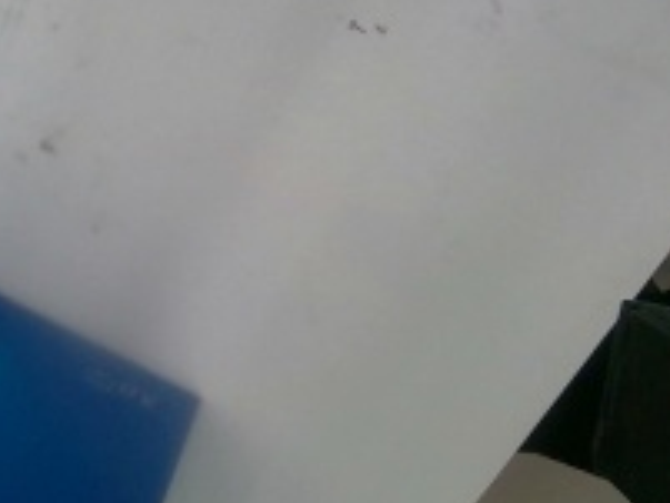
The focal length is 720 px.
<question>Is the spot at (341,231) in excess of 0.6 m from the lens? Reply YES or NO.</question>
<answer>NO.</answer>
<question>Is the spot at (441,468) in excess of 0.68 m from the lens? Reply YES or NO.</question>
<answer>NO.</answer>
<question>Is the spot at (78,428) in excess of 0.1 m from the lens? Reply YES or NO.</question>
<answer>YES.</answer>
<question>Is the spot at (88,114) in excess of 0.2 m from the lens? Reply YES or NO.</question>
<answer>YES.</answer>
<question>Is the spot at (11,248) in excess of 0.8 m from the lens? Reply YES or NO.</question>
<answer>NO.</answer>
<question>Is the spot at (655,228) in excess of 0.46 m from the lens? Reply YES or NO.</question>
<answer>NO.</answer>
